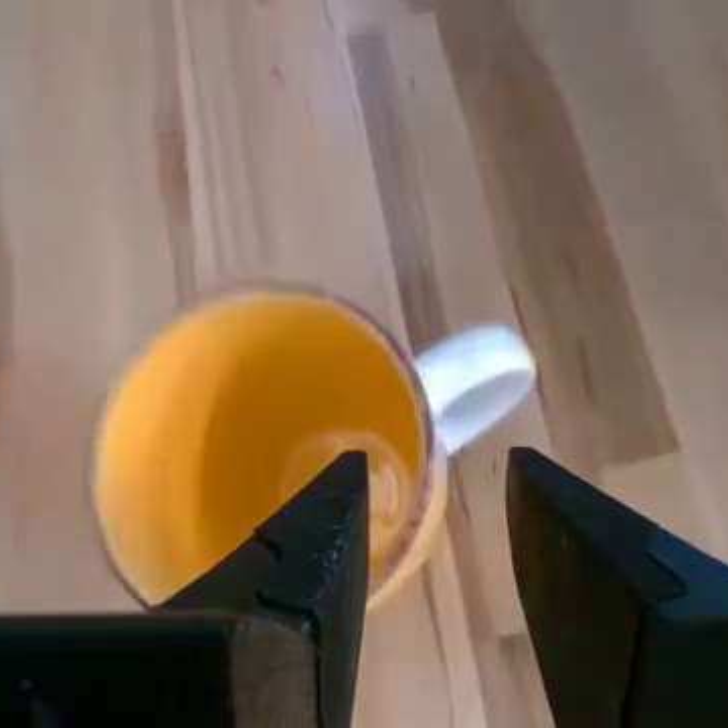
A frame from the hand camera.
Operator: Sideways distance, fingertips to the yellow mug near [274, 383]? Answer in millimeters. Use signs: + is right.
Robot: -42
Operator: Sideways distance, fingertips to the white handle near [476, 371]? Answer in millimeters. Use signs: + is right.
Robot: 15
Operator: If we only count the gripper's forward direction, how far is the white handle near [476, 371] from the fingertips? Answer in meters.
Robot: 0.066
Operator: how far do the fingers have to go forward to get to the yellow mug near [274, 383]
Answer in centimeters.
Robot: 8.9
